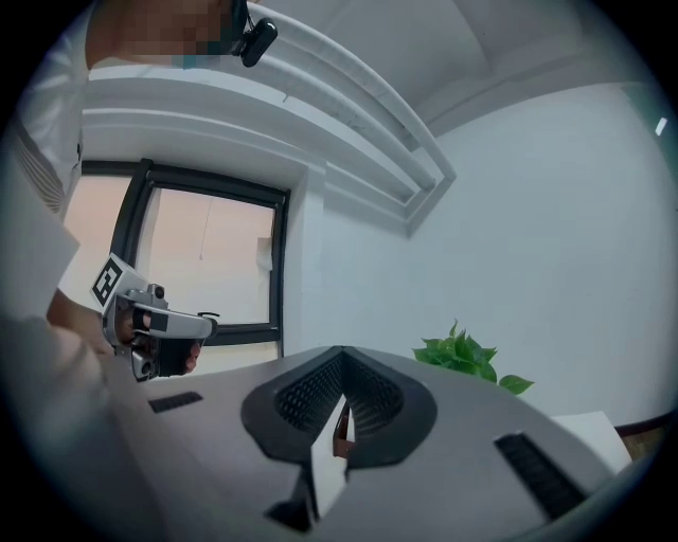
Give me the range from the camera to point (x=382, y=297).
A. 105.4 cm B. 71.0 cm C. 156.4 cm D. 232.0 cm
A.
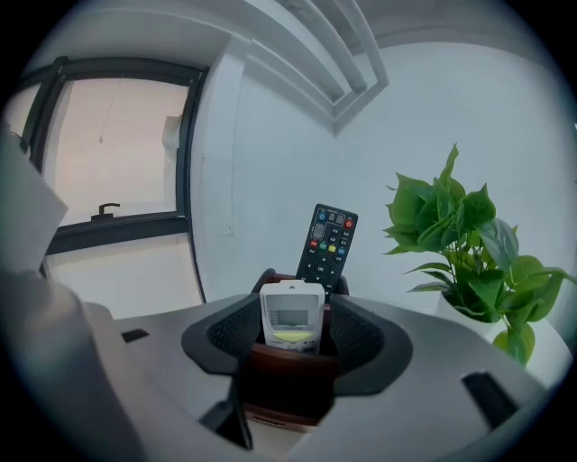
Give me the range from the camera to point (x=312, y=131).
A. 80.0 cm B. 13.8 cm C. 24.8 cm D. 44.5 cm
A.
